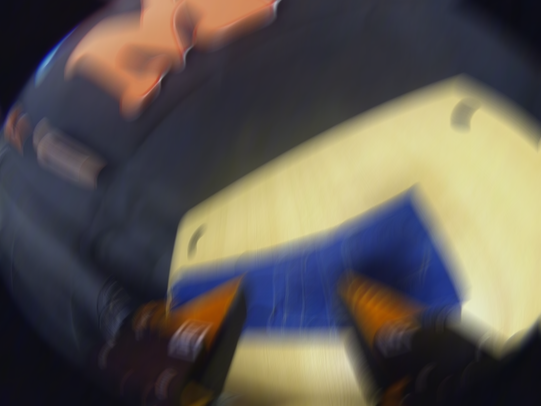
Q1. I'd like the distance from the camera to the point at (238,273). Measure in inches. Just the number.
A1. 16.2

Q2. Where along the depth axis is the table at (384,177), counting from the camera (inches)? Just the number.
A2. 13.9

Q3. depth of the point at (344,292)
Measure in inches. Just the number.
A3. 4.7

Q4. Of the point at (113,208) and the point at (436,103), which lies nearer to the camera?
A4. point at (436,103)

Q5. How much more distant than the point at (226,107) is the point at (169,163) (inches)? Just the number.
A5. 4.3

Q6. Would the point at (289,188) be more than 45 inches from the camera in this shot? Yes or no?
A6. No.

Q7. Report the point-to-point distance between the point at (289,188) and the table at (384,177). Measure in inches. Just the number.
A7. 9.1

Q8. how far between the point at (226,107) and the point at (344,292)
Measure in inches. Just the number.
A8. 16.5

